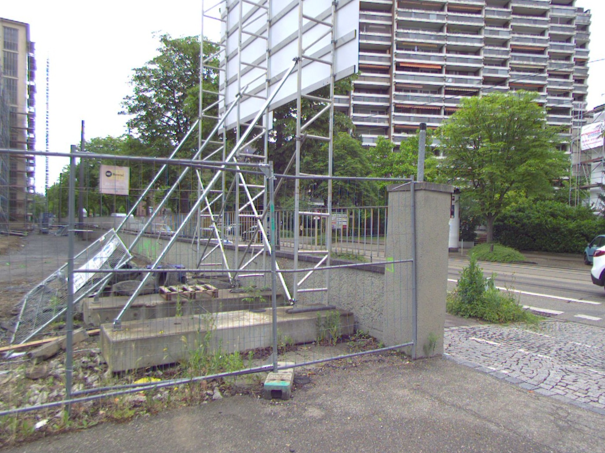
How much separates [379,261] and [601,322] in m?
5.44

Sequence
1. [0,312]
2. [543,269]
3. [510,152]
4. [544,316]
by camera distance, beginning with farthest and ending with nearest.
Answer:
1. [510,152]
2. [543,269]
3. [544,316]
4. [0,312]

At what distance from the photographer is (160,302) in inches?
250

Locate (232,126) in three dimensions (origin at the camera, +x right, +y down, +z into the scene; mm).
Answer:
(-1158, -1606, 7336)

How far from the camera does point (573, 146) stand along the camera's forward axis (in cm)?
3769

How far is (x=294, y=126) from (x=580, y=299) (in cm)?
862

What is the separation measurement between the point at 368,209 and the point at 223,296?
2.68 metres

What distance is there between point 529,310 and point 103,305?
737 centimetres

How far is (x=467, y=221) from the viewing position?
1357 inches

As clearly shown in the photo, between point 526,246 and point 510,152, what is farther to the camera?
point 526,246

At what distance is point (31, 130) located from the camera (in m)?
69.4

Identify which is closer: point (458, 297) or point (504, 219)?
point (458, 297)

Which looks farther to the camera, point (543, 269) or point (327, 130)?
point (543, 269)

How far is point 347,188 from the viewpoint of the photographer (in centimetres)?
4031

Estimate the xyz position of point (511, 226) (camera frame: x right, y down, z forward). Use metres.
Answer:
(14.91, 0.03, 30.63)

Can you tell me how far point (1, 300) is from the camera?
8224 millimetres

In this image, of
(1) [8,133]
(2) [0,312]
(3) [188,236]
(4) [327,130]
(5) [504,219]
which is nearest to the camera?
(4) [327,130]

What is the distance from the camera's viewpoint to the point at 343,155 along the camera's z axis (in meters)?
40.7

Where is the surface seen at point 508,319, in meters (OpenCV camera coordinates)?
(3.75, 1.63, 7.79)

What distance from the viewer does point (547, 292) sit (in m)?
11.2

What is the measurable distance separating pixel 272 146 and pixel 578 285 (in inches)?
434

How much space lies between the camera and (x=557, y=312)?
29.4ft

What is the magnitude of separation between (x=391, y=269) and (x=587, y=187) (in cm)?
3963
